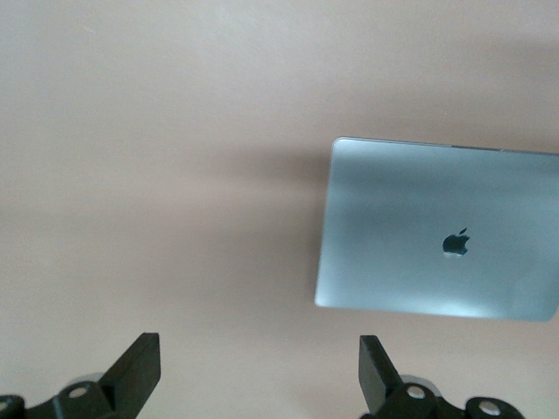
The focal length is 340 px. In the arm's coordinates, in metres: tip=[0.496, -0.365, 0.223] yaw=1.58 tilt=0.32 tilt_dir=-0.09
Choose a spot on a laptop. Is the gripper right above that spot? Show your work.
Laptop: pixel (438, 229)
Spot straight below the gripper: (278, 188)
Offset right in the picture ≈ 0.181 m
Offset up in the picture ≈ -0.049 m
Picture right, in the arm's axes = (cos(yaw), sin(yaw)) = (cos(1.58), sin(1.58)) = (-0.009, 1.000)
Picture up, in the arm's axes = (-sin(yaw), cos(yaw)) = (-1.000, -0.009)
Move = offset right × picture right + offset up × picture up = 0.181 × (-0.009, 1.000) + (-0.049) × (-1.000, -0.009) = (0.047, 0.181) m
Target = tip + move = (0.496, -0.365) + (0.047, 0.181) = (0.543, -0.184) m
Distance to move = √(0.047² + 0.181²) = 0.187 m
Lined up (within 0.02 m)? 0.187 ≥ 0.02, so no
